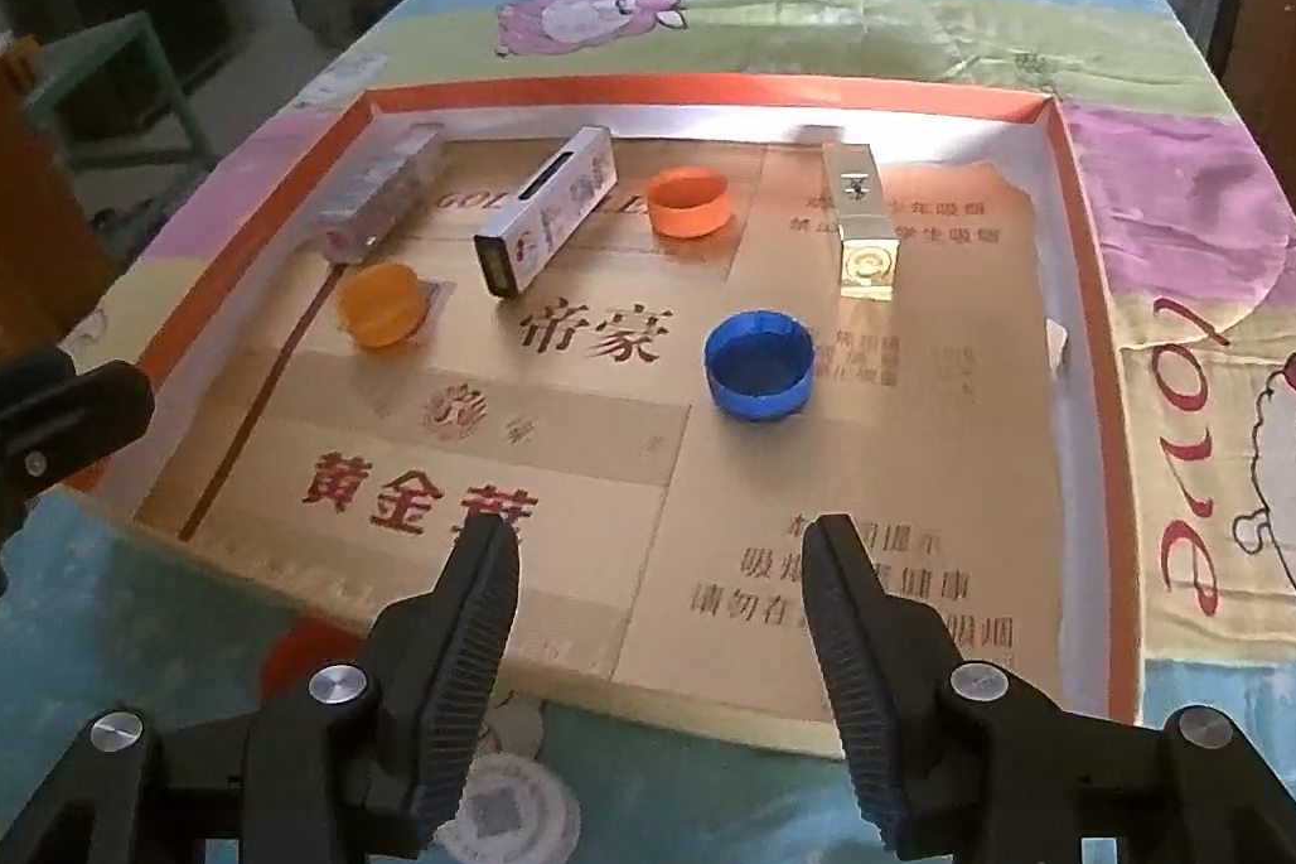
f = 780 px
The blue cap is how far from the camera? 21.5 centimetres
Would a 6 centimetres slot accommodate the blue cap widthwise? yes
